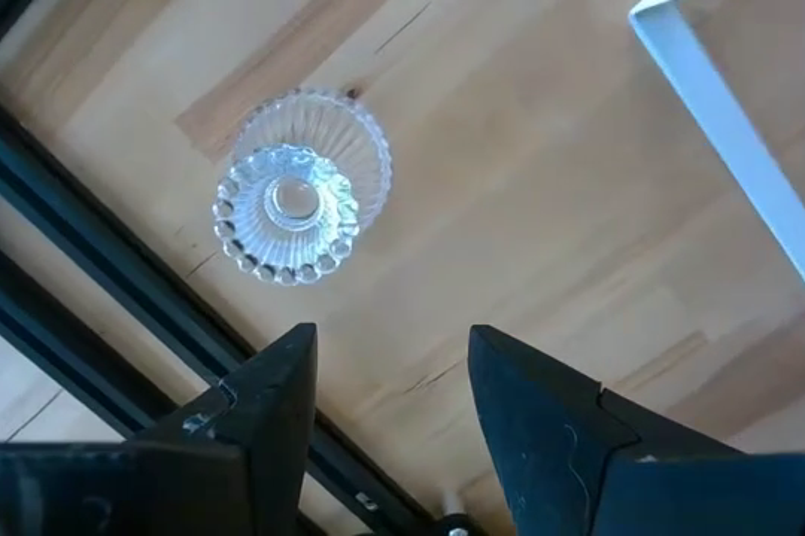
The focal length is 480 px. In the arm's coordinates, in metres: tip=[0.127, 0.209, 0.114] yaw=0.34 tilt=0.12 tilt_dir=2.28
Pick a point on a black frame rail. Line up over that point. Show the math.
Black frame rail: pixel (115, 253)
Spot straight below the gripper: (386, 253)
Gap right in the image ≈ -0.121 m
Gap up in the image ≈ 0.003 m
Image right, in the arm's axes = (cos(yaw), sin(yaw)) = (cos(0.34), sin(0.34)) = (0.943, 0.333)
Image up, in the arm's axes = (-sin(yaw), cos(yaw)) = (-0.333, 0.943)
Move = gap right × image right + gap up × image up = -0.121 × (0.943, 0.333) + 0.003 × (-0.333, 0.943) = (-0.115, -0.037) m
New position = tip + move = (0.127, 0.209) + (-0.115, -0.037) = (0.012, 0.172) m
Length of the move = √((-0.115)² + (-0.037)²) = 0.121 m
Lined up already (within 0.02 m)? 0.121 ≥ 0.02, so no
